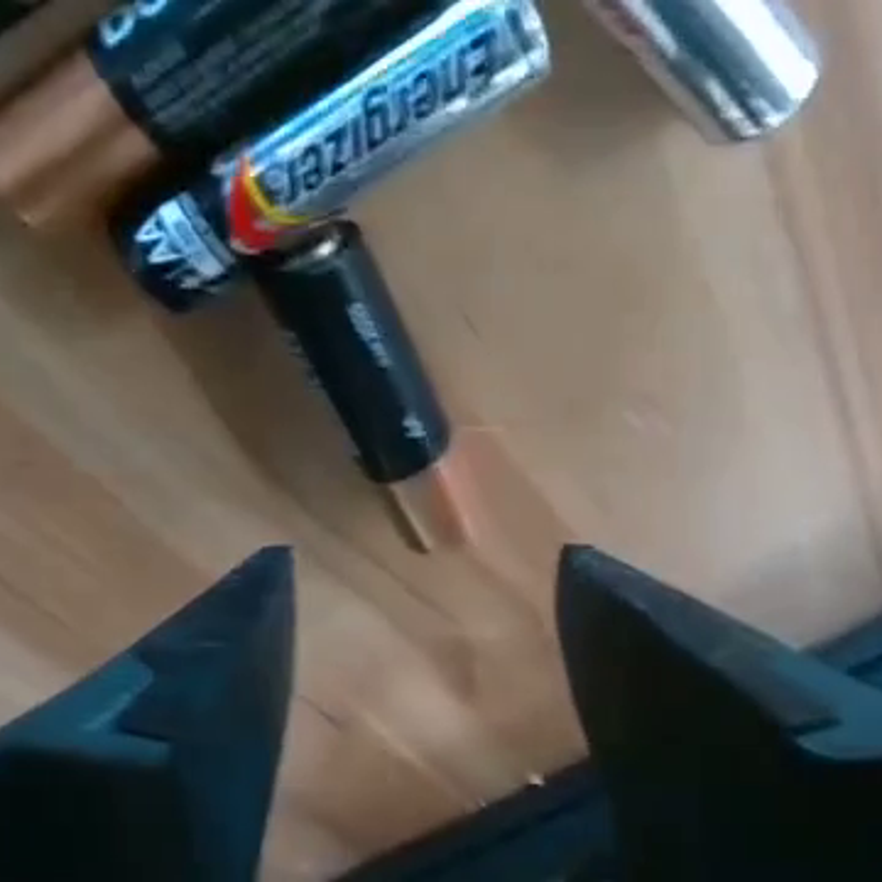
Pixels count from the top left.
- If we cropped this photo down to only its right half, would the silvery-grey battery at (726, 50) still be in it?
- Yes
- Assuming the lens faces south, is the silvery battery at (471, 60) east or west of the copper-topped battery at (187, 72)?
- West
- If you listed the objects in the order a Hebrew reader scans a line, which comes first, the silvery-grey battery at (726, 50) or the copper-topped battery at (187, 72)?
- The silvery-grey battery
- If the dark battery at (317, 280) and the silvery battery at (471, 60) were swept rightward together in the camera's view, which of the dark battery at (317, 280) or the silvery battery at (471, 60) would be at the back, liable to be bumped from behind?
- The dark battery
